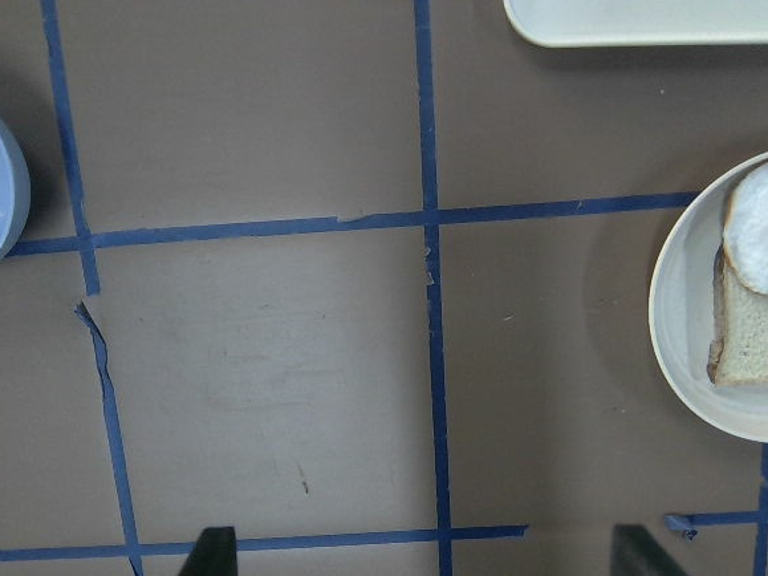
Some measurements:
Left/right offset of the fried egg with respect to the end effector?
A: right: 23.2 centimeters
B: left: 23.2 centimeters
A

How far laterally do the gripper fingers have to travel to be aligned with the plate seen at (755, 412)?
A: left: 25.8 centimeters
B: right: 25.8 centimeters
B

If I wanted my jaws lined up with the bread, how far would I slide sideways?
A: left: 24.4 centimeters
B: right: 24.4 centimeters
B

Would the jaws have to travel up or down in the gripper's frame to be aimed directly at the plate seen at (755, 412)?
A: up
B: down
B

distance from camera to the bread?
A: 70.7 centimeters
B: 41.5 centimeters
B

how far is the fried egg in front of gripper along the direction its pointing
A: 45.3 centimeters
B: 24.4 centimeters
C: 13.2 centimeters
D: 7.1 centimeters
B

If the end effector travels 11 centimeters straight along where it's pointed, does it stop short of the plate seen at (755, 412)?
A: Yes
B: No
A

